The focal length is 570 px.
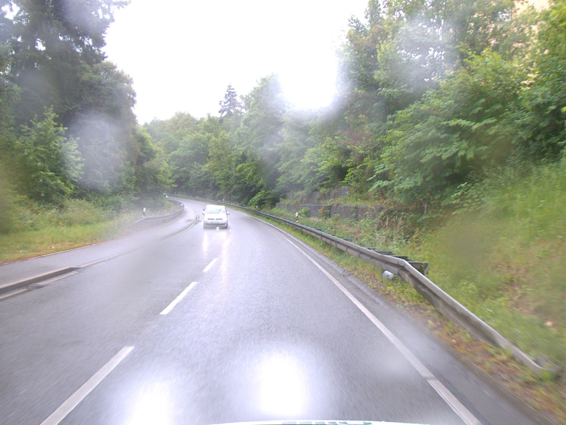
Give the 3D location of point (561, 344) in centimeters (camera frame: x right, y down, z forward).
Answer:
(286, 129, 582)

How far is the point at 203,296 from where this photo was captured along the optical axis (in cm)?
1041

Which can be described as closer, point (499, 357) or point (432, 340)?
point (499, 357)

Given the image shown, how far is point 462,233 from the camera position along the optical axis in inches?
541

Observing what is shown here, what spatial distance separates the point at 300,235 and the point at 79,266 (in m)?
17.2

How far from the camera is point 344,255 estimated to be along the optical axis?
17.1 m

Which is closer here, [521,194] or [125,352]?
[125,352]

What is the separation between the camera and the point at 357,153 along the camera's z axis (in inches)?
1125

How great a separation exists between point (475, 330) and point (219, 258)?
43.5ft

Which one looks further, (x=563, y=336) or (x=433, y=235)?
(x=433, y=235)

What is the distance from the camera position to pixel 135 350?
648 centimetres

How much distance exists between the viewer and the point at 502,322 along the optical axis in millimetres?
6984

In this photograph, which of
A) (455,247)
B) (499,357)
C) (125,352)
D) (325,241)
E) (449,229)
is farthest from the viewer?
(325,241)

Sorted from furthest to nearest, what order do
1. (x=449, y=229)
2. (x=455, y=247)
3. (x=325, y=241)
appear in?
(x=325, y=241), (x=449, y=229), (x=455, y=247)

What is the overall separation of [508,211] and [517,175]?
1654 millimetres

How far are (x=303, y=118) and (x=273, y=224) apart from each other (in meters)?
9.09

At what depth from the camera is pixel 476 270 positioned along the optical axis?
36.3 ft

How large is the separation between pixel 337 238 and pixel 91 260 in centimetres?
742

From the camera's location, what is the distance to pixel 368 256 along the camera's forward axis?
1307 centimetres

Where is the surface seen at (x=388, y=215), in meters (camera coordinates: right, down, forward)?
(3.46, 0.11, 18.59)

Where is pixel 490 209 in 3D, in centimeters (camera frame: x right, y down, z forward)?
(470, -6, 1285)

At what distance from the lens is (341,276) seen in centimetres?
1394

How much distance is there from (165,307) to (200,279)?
13.4ft
